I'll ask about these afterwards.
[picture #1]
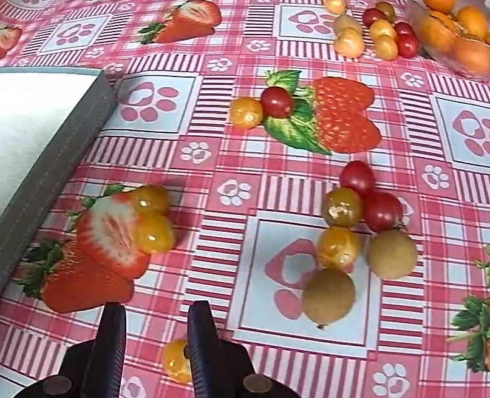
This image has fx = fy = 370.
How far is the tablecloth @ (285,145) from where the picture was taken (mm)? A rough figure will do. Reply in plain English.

Its depth is about 237 millimeters.

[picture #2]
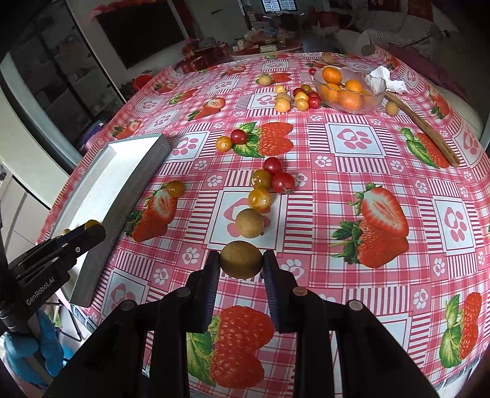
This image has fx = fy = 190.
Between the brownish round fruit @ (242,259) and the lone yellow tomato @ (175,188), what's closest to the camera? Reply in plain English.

Looks like the brownish round fruit.

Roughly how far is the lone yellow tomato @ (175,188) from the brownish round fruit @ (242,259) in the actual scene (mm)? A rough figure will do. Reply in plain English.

roughly 141 millimeters

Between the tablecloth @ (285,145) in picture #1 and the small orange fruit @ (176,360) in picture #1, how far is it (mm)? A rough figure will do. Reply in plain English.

Around 144 millimeters, point to point.

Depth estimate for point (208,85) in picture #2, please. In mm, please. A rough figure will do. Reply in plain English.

435 millimeters, roughly.

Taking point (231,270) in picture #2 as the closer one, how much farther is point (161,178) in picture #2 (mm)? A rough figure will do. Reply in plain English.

About 147 millimeters.

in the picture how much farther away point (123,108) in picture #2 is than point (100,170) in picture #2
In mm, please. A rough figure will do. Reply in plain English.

By about 66 millimeters.

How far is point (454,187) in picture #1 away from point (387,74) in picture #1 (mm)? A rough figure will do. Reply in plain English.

About 108 millimeters.

